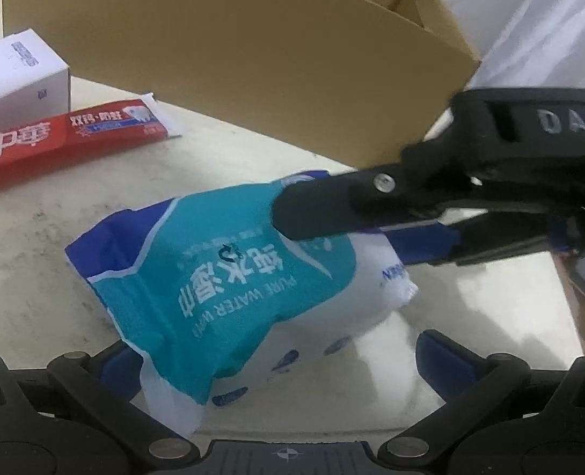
The point at (48,319) appears at a camera distance of 5.7 inches.
The point at (498,142) appears at a camera distance of 3.0 inches.
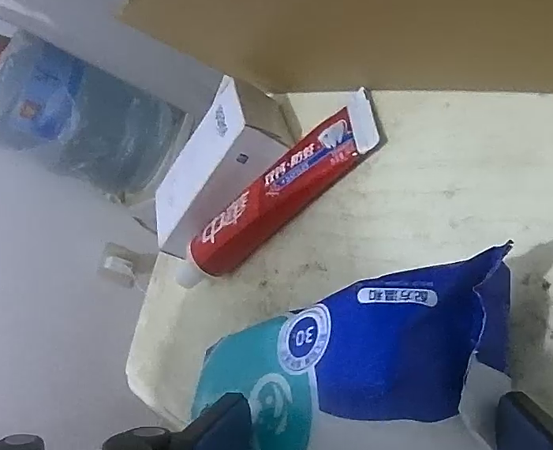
The point at (490,420) appears at a camera distance of 4.5 inches.
The point at (226,185) appears at a camera distance of 12.8 inches.
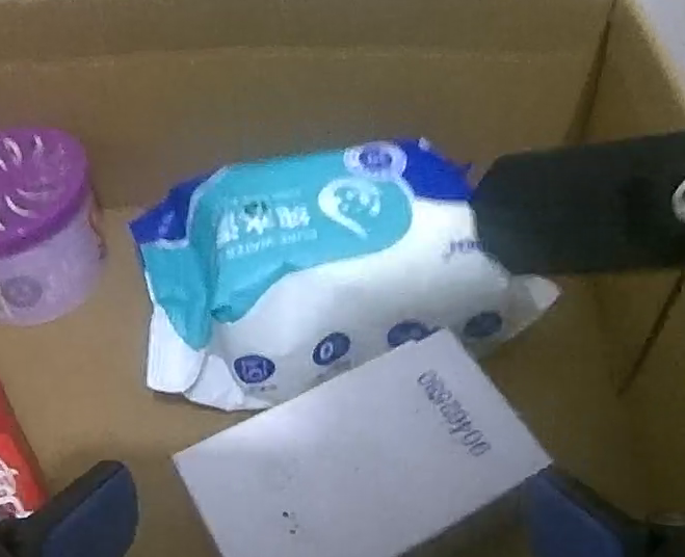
The point at (84,232) appears at a camera distance of 11.4 inches.
The point at (109,378) appears at a camera distance of 11.0 inches.
